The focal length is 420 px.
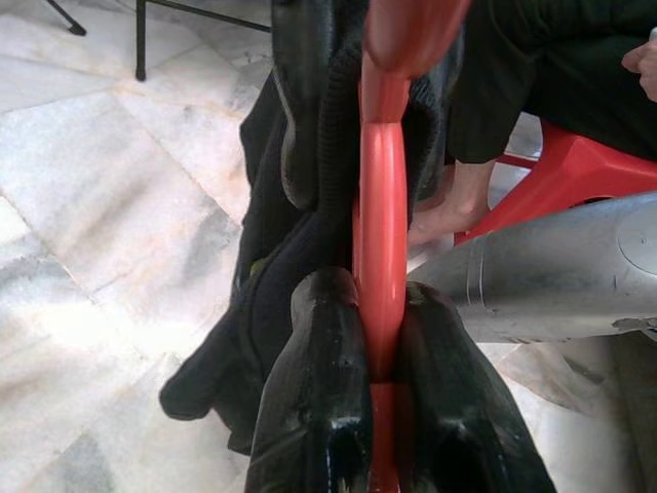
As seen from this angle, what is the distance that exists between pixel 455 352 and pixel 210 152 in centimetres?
101.5

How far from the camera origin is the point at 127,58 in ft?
3.566

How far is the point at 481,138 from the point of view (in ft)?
2.153

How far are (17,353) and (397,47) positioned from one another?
3.020ft

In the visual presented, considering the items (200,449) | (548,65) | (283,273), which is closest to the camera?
(283,273)

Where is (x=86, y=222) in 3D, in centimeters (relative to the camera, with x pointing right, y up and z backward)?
(-50.9, 5.2, -87.6)

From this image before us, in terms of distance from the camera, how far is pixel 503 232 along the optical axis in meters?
0.325

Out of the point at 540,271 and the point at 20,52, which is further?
the point at 20,52

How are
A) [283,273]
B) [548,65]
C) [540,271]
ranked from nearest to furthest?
[283,273]
[540,271]
[548,65]

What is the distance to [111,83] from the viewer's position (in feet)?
3.422

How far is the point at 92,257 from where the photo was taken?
84.6 cm

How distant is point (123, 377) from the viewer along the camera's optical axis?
76.1 cm

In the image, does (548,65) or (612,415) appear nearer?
(548,65)

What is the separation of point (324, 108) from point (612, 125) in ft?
2.110

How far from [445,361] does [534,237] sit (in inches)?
10.51

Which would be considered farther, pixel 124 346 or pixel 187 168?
pixel 187 168

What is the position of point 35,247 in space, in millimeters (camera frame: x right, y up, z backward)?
(-589, 1, -837)

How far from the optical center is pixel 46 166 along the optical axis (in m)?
0.917

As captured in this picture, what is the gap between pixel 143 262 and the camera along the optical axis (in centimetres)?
85.9

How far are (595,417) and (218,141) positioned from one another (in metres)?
1.091

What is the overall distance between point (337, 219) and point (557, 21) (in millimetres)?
570

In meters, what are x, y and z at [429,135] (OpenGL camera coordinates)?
(0.020, 0.022, -0.081)

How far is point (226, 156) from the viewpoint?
1.004 meters
